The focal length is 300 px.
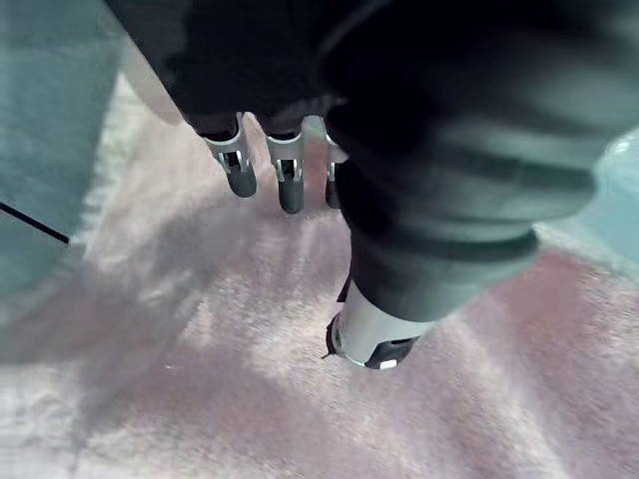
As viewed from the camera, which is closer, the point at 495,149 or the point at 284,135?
the point at 495,149

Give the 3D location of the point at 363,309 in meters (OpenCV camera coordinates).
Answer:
(0.010, 0.016, 0.081)

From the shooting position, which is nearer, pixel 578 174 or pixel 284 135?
pixel 578 174

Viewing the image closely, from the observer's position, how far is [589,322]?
145mm

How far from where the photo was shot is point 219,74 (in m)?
0.082

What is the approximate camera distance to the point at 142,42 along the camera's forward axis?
74mm

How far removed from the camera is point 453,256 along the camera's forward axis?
0.061 m

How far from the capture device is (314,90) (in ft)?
0.248

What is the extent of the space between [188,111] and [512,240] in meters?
0.101

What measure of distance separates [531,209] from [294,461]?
0.431 ft

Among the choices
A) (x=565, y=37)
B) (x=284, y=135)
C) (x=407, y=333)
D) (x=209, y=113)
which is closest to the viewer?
(x=565, y=37)

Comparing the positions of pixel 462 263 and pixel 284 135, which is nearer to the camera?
pixel 462 263

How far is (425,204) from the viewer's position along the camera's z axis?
6.0 cm

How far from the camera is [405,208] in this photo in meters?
0.061

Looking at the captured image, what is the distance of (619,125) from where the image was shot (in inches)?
1.99

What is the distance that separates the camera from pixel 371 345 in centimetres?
9.5

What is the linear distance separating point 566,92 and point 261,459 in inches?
6.04

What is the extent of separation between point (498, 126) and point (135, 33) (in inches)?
3.32

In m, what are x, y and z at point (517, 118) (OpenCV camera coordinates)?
(0.031, -0.021, 0.049)

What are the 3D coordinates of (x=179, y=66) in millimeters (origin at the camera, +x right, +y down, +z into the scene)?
(-39, -48, 79)

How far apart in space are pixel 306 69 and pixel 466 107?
40mm

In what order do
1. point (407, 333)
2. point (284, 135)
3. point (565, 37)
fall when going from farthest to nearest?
point (284, 135) → point (407, 333) → point (565, 37)
